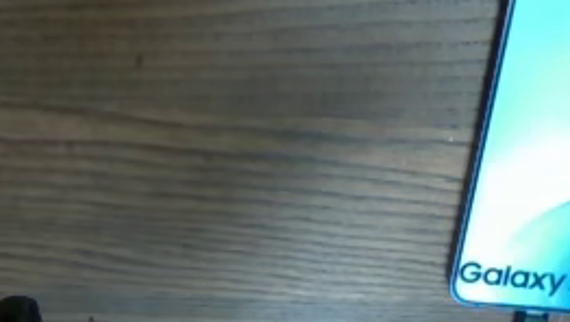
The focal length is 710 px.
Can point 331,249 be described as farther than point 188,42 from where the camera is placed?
Yes

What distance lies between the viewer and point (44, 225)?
0.272 m

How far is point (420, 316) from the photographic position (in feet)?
0.932

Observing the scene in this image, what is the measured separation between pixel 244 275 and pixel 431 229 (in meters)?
0.073

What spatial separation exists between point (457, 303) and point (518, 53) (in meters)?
0.104

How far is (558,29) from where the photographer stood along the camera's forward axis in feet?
0.773

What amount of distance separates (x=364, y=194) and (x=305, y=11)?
0.072 meters

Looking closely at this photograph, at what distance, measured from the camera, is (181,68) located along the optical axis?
0.824 feet

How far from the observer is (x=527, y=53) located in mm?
239

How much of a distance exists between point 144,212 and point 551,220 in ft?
0.495

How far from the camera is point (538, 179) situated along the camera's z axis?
0.836 feet

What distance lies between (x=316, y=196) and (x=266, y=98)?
0.042m

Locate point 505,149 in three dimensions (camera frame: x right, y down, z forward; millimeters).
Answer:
(81, -4, 251)

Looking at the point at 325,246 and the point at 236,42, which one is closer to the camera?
the point at 236,42

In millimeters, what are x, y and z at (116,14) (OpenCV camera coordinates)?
(-56, -50, 245)

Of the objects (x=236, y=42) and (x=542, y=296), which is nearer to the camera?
(x=236, y=42)

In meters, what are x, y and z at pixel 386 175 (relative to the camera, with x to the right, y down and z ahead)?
(0.038, 0.005, 0.264)

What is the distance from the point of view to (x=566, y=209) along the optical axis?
259 mm

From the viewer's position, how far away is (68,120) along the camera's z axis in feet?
0.846

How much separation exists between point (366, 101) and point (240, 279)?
0.084 m

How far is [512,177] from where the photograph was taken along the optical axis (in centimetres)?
25.5
